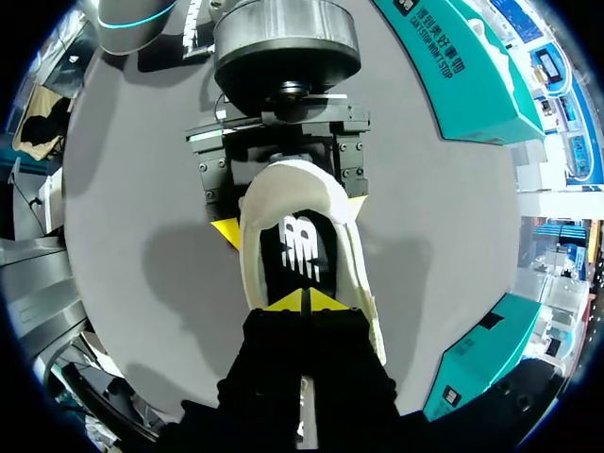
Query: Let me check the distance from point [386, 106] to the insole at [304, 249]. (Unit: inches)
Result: About 8.3 inches
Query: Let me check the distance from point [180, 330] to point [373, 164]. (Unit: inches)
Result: About 12.0 inches
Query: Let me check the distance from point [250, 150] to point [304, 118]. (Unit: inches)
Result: About 3.6 inches
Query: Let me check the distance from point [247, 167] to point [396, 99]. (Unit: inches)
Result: About 8.6 inches
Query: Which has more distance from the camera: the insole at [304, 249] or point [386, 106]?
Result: Point [386, 106]
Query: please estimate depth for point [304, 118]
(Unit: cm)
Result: About 11.8 centimeters
